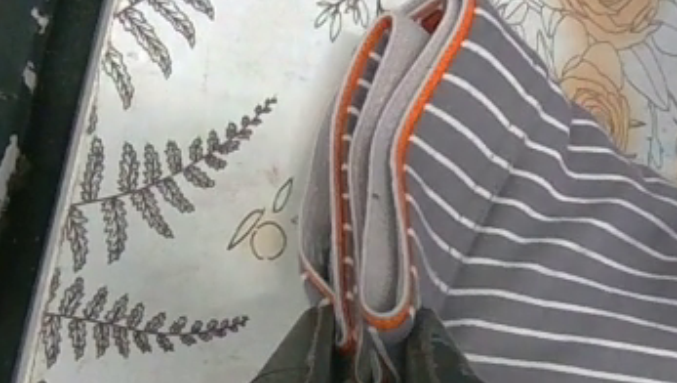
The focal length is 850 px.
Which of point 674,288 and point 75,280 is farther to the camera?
point 674,288

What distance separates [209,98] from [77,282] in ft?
0.138

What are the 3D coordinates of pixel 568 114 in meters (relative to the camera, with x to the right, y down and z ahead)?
(0.054, -0.018, 0.196)

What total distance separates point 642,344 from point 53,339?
5.13 inches

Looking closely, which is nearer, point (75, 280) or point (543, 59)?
point (75, 280)

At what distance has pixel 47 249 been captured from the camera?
147 millimetres

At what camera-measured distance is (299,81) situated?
17.1 centimetres

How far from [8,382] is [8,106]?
0.046 metres

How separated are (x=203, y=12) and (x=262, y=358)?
6.7 centimetres

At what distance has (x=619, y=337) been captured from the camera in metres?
0.192

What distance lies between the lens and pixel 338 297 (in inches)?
6.01

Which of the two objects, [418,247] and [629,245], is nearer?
[418,247]

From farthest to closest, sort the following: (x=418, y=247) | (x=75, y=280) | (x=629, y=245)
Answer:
(x=629, y=245) > (x=418, y=247) > (x=75, y=280)

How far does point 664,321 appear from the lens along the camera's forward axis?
0.197 meters

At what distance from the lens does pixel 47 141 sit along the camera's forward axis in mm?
149

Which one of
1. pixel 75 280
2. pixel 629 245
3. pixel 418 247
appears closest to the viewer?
pixel 75 280

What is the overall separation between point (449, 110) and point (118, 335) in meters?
0.077

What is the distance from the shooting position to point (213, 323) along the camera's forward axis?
157mm

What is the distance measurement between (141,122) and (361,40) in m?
0.050

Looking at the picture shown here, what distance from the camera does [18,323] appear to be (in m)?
0.143

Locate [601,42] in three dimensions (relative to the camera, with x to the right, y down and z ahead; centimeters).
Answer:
(6.6, -3.7, 21.0)

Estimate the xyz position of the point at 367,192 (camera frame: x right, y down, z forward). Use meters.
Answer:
(0.006, 0.000, 0.159)

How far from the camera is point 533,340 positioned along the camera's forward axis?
0.184m
